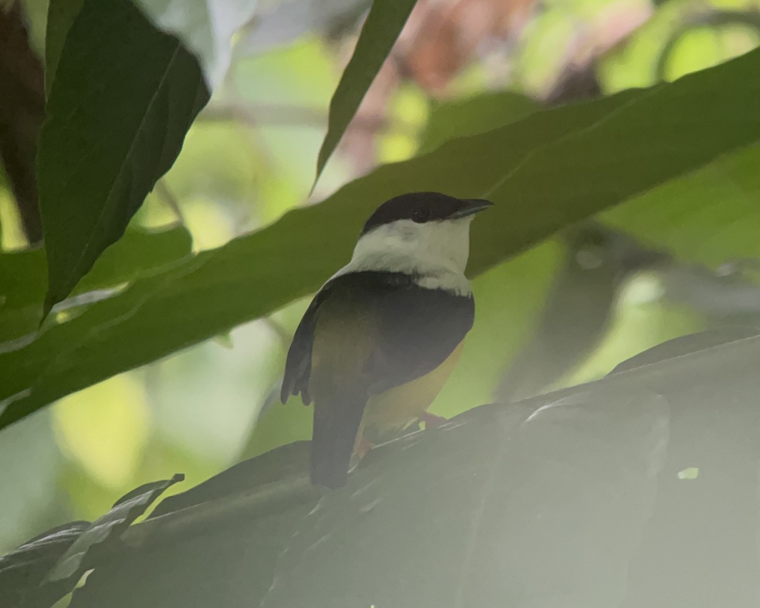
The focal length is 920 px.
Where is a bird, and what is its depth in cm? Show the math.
Pixel: (383, 328)
Edge pixels: (312, 483), (449, 196)
Size in pixels = sqrt((449 - 312)^2 + (483 - 196)^2) = 318 px
True size ≈ 8.6 cm
Distance = focal length * true size / size in pixels = 920 * 8.6 / 318 = 24.9 cm
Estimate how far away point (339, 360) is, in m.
0.247
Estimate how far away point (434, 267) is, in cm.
25.2
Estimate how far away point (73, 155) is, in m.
0.264
